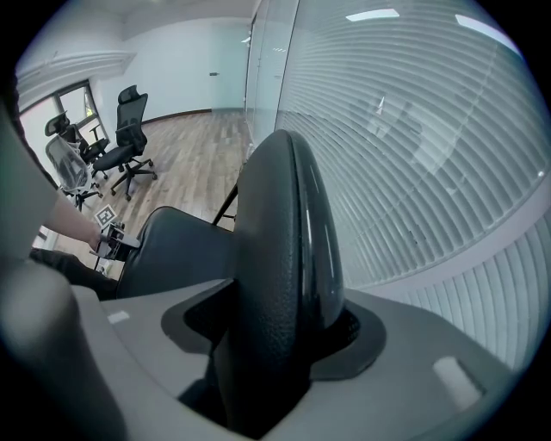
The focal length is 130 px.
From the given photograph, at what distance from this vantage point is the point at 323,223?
0.259ft

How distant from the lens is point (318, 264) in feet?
0.233

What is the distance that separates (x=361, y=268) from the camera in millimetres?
344

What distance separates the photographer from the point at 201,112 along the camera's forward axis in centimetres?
340.7

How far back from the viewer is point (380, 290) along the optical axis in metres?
0.274

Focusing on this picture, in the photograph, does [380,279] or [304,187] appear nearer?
[304,187]

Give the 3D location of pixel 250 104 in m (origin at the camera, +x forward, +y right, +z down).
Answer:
(2.092, -0.466, -2.296)

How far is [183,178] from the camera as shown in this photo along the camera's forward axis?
1.349m

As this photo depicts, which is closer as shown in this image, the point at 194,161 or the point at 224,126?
the point at 194,161

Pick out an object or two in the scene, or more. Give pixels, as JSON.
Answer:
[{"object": "seat", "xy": [181, 251]}]

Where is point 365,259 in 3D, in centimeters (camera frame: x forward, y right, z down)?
(32.9, 27.0, 11.8)

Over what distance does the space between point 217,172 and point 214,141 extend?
3.444 ft

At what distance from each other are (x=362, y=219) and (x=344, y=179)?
138mm

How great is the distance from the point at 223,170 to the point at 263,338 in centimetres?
169.4

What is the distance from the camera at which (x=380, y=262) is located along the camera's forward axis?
280mm

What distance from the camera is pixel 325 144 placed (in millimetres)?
435

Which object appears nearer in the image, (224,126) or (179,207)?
(179,207)

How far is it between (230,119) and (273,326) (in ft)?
13.701
